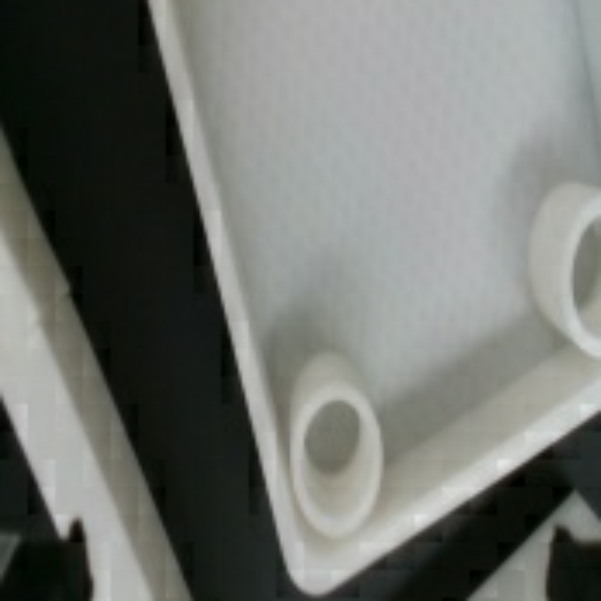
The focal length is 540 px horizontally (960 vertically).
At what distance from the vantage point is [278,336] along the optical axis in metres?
0.217

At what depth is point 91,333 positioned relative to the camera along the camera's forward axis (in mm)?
213

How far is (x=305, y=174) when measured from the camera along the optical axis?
8.30 inches

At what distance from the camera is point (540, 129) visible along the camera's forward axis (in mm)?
215

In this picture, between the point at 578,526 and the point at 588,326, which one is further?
the point at 578,526

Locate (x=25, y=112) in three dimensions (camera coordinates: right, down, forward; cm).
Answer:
(-10.3, -4.0, 20.2)

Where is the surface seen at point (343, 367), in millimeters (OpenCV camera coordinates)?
(16, 14, 208)

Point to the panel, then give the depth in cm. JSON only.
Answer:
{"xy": [409, 150], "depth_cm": 21.3}

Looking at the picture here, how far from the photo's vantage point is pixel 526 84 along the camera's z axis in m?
0.213

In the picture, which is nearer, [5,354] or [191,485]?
[5,354]

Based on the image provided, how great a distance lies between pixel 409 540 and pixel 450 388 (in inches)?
1.60

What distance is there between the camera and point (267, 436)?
193 millimetres

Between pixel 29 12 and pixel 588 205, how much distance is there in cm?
20.5

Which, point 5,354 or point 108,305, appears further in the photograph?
point 108,305

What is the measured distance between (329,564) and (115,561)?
0.077m

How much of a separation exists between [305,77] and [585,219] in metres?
0.103

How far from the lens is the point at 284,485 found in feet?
0.641

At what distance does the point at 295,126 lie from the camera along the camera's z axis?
209 millimetres
